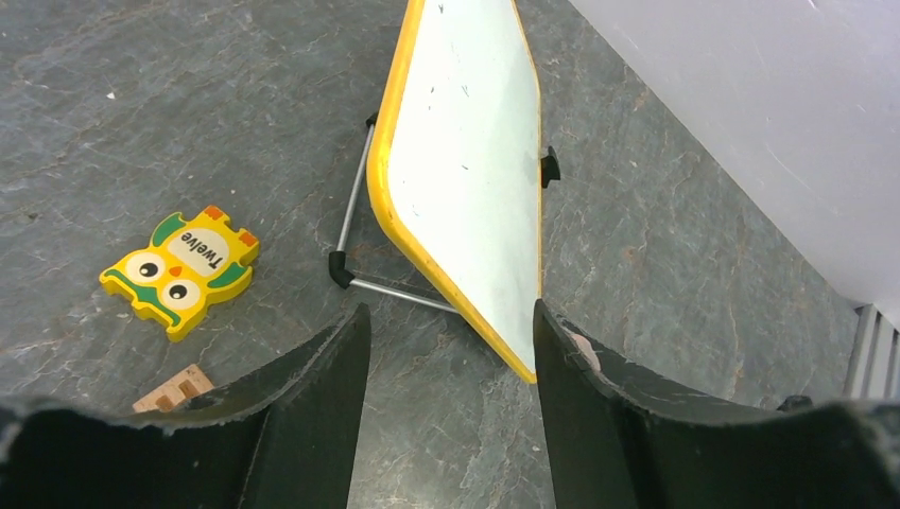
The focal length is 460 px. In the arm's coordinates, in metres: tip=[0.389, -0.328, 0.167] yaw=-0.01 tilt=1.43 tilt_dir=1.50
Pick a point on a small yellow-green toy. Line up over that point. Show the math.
Small yellow-green toy: at (179, 276)
Where the gripper would land: (357, 410)
Error right in the image ≈ -0.107 m
Error up in the image ≈ 0.056 m
Image right, in the arm's axes = (cos(yaw), sin(yaw)) = (cos(-0.01), sin(-0.01)) = (1.000, -0.010)
Image up, in the arm's axes = (-sin(yaw), cos(yaw)) = (0.010, 1.000)
Move = error right × image right + error up × image up = -0.107 × (1.000, -0.010) + 0.056 × (0.010, 1.000) = (-0.106, 0.057) m
New position = tip + move = (0.389, -0.328) + (-0.106, 0.057) = (0.283, -0.271) m
Length of the move = √((-0.106)² + 0.057²) = 0.120 m
Lined up to begin with (within 0.02 m)? 0.120 ≥ 0.02, so no
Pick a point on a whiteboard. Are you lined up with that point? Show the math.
Whiteboard: at (454, 154)
Where the gripper would land: (357, 410)
Error right in the image ≈ 0.008 m
Error up in the image ≈ 0.086 m
Image right, in the arm's axes = (cos(yaw), sin(yaw)) = (cos(-0.01), sin(-0.01)) = (1.000, -0.010)
Image up, in the arm's axes = (-sin(yaw), cos(yaw)) = (0.010, 1.000)
Move = error right × image right + error up × image up = 0.008 × (1.000, -0.010) + 0.086 × (0.010, 1.000) = (0.009, 0.086) m
New position = tip + move = (0.389, -0.328) + (0.009, 0.086) = (0.398, -0.242) m
Length of the move = √(0.009² + 0.086²) = 0.086 m
Lined up (within 0.02 m)? 0.086 ≥ 0.02, so no
